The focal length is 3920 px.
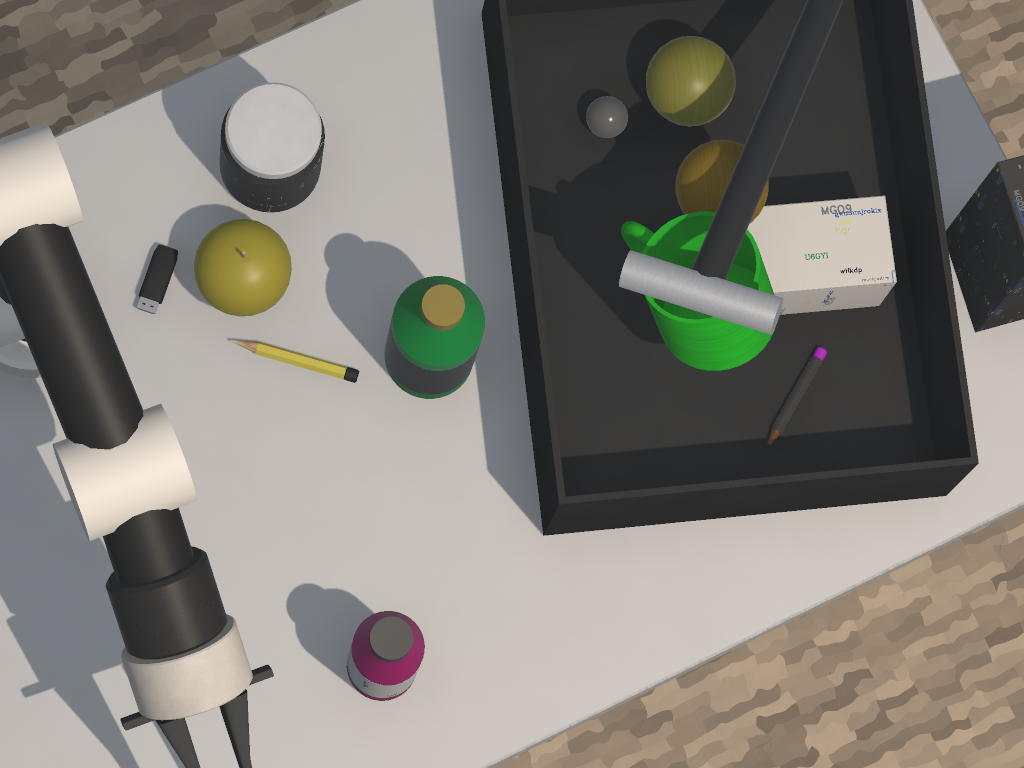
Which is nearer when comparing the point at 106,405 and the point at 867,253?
the point at 106,405

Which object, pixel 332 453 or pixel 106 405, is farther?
pixel 332 453

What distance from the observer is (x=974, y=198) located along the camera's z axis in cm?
282.0

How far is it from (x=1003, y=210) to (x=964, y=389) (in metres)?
0.13

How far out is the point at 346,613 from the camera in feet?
9.28

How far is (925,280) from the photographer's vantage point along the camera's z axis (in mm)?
2864

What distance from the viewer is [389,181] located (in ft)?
9.53

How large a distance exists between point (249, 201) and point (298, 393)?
0.14 m

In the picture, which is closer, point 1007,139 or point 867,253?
point 867,253

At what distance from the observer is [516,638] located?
283.6 cm

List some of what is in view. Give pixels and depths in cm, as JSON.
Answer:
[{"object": "hammer", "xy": [741, 196], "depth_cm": 272.8}]

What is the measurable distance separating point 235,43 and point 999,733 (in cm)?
97.0

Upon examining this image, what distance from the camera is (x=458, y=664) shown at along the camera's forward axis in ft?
9.28

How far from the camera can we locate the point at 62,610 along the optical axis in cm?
281.2

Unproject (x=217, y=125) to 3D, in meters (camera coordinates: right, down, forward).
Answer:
(-0.218, -0.191, 2.902)

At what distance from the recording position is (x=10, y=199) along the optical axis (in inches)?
100.42

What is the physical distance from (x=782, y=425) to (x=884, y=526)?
105 millimetres

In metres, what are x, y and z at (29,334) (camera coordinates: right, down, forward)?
(-0.318, -0.033, 2.585)
